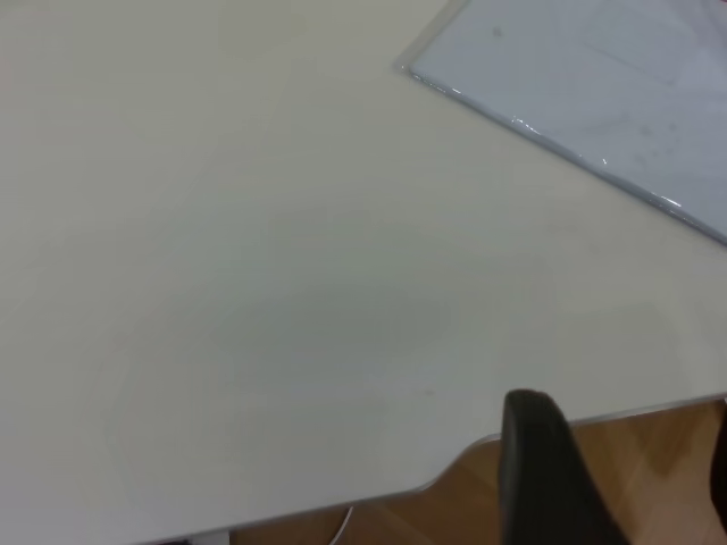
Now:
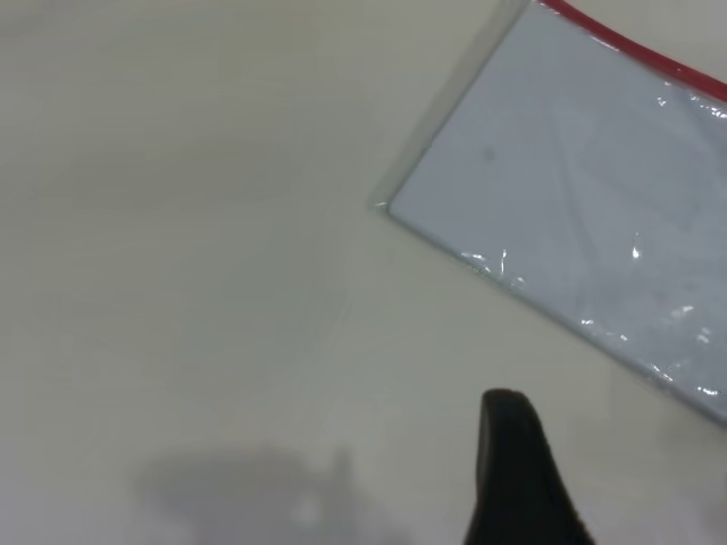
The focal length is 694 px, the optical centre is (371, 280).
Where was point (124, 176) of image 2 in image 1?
[203, 45]
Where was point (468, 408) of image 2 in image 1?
[469, 211]
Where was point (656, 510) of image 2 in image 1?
[637, 294]
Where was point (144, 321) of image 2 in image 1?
[209, 139]
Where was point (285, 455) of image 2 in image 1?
[313, 236]
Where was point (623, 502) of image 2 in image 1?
[606, 287]
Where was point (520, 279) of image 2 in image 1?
[520, 120]
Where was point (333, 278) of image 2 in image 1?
[360, 116]
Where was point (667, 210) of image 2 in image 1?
[653, 73]
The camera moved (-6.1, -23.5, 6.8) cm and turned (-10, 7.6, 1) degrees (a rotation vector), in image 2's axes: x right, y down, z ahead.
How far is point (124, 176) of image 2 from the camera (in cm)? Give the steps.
Match in image 1: (203, 45)
Lens distortion: small
Corrected for the turn = (203, 45) rotated by (10, -7.6, -1) degrees = (77, -111)
Shift in y = -111 - 176 = -287 px
Pixels from centre = -111 - 280 = -391 px
Depth = (focal length * move down - pixels from centre * move ahead) / shift = (694 * (-23.5) - (-391) * 6.8) / (-287) = (-16309 - (-2658.8)) / (-287) = -13650.2 / (-287) = 47.6 cm
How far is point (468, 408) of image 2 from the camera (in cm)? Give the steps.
Match in image 1: (469, 211)
Lens distortion: small
Corrected for the turn = (469, 211) rotated by (10, -7.6, -1) degrees = (375, 85)
Shift in y = 85 - 408 = -323 px
Pixels from centre = 85 - 280 = -195 px
Depth = (focal length * move down - pixels from centre * move ahead) / shift = (694 * (-23.5) - (-195) * 6.8) / (-323) = (-16309 - (-1326)) / (-323) = -14983 / (-323) = 46.4 cm
